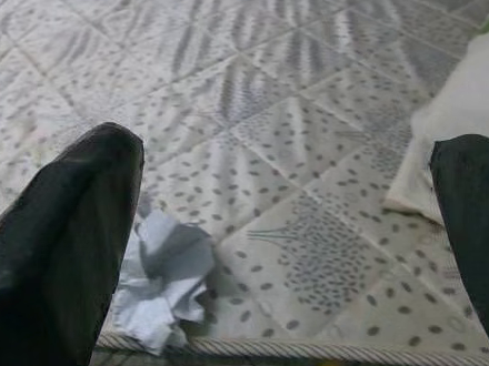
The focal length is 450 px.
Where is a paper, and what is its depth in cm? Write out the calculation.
Pixel: (162, 278)
Edge pixels: (148, 351), (180, 222)
Apparent size = √((180 − 148)² + (351 − 222)²) = 133 px
True size ≈ 8.0 cm
Depth = focal length × true size / apparent size = 450 × 8.0 / 133 = 27.1 cm
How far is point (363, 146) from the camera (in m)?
0.423
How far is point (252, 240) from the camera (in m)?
0.347
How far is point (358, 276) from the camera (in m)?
0.325
